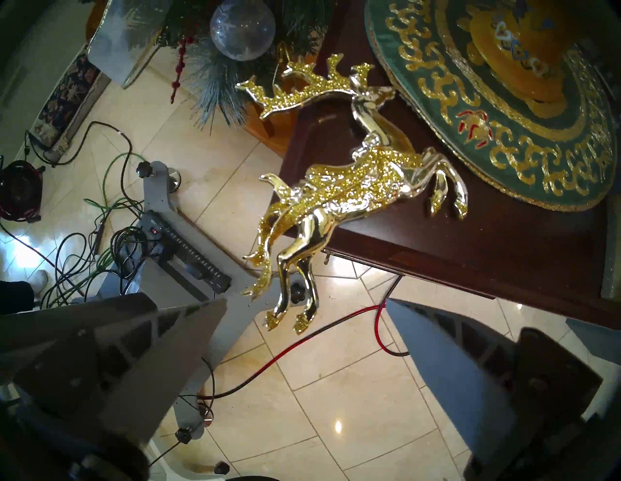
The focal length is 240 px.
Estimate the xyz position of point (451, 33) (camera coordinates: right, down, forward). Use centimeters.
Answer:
(10.3, -14.5, 13.3)

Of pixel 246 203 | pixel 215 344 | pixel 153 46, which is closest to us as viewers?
pixel 153 46

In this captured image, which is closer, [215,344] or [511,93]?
[511,93]

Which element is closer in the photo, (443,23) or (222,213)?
(443,23)

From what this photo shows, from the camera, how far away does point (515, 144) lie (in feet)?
0.412

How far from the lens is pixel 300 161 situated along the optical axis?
0.136 metres

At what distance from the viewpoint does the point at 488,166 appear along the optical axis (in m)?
0.126

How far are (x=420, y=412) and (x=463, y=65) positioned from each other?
3.333 ft

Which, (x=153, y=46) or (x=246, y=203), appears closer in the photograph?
(x=153, y=46)

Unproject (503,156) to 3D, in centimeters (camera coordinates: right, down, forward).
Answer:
(12.0, -5.0, 12.5)

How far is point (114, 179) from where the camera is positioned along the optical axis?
0.924m

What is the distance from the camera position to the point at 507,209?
0.129 meters

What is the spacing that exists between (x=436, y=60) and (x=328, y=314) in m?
0.774

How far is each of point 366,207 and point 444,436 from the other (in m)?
1.103

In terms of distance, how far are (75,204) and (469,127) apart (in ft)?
4.774

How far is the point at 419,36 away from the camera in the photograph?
0.438 feet

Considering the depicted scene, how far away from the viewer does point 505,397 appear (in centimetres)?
4.7

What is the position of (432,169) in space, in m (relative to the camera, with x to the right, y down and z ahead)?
(0.068, -0.037, 0.121)

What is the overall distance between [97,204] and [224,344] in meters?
0.751

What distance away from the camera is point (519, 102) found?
0.415 ft

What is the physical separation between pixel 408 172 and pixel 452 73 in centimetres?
8.2

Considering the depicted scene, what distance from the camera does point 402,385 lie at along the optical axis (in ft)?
2.516

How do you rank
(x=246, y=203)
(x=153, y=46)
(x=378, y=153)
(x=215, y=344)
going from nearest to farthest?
(x=378, y=153), (x=153, y=46), (x=215, y=344), (x=246, y=203)
